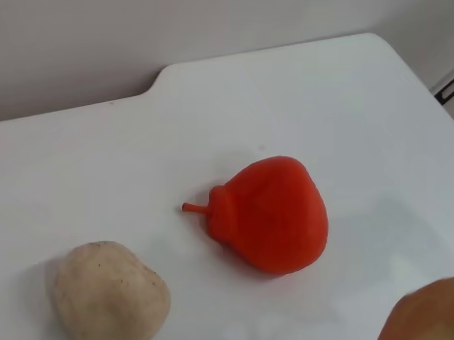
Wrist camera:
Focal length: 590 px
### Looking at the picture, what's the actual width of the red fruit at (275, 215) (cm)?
7.5 centimetres

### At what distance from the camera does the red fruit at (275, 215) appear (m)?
0.394 metres

